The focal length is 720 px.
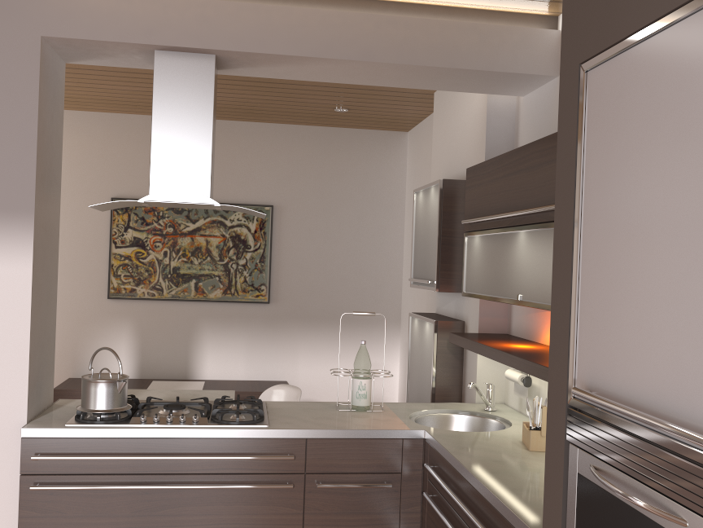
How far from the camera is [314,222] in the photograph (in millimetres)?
5944

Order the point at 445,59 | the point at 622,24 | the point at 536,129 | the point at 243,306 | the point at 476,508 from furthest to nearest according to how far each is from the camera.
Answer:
the point at 243,306 → the point at 536,129 → the point at 445,59 → the point at 476,508 → the point at 622,24

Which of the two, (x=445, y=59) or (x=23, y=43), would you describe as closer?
(x=23, y=43)

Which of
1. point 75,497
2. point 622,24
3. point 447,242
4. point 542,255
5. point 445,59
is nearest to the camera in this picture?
point 622,24

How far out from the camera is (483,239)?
312 centimetres

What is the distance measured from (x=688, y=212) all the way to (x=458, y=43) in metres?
2.05

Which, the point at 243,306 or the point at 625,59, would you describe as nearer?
the point at 625,59

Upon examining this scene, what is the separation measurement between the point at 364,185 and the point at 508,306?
8.58ft

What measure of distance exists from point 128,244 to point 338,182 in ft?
5.80

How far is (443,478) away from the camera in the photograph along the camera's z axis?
2695 millimetres

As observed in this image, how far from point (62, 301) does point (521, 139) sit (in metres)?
3.85

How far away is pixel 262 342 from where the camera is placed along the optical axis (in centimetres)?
589

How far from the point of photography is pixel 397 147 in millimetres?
6044

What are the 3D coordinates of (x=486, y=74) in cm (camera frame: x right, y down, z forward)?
(59, -83, 316)

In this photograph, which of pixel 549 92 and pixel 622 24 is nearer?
pixel 622 24

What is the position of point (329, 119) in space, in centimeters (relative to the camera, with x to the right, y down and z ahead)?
(-18, -113, 564)

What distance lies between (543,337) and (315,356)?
3012 mm

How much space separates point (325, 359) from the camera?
5.96 m

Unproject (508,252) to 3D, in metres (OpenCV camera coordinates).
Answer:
(0.61, -0.05, 2.82)

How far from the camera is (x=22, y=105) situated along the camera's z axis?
282 cm

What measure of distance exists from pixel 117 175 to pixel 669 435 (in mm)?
5161

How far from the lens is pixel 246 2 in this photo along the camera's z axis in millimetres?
2978

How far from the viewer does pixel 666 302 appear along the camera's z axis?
1.27m
